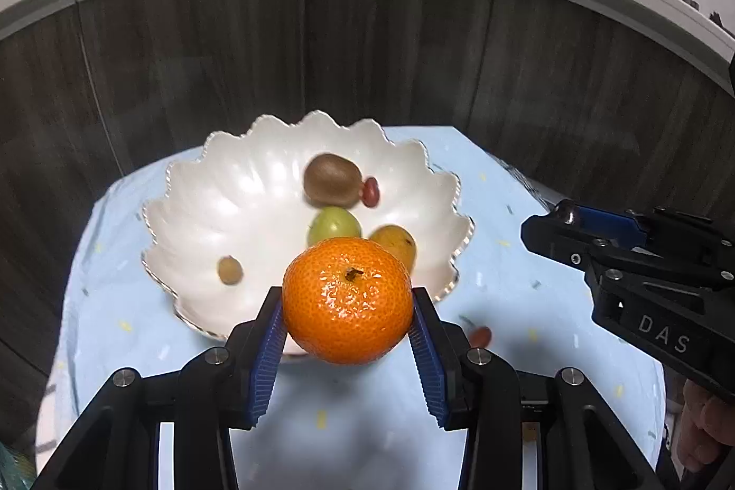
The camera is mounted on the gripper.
Question: At a constant speed, which of the green fruit near (334, 221) or the mandarin near (346, 290) would the camera reach sooner if heading straight for it?
Answer: the mandarin

Question: Would the kiwi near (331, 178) need a longer hook than the mandarin near (346, 290) to pull it in to the camera?
Answer: yes

